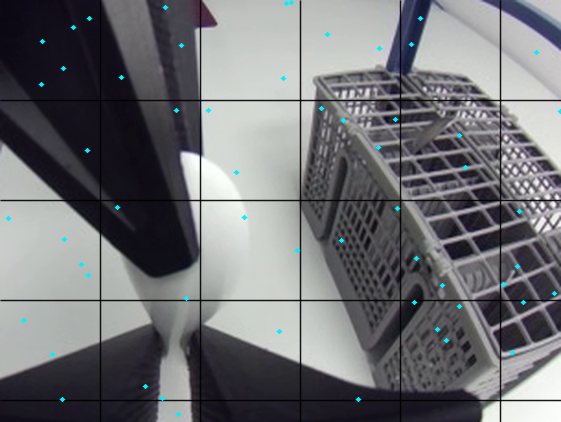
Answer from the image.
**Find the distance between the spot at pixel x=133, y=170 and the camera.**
65 millimeters

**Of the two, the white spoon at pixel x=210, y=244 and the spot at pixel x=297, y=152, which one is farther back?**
the spot at pixel x=297, y=152

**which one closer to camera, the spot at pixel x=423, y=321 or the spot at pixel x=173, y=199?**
the spot at pixel x=173, y=199

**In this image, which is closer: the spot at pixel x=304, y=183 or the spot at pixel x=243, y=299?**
the spot at pixel x=243, y=299

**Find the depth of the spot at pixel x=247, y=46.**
585 millimeters

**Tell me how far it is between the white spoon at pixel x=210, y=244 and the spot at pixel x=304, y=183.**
267 millimeters

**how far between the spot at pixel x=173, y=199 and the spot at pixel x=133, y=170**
8 millimeters

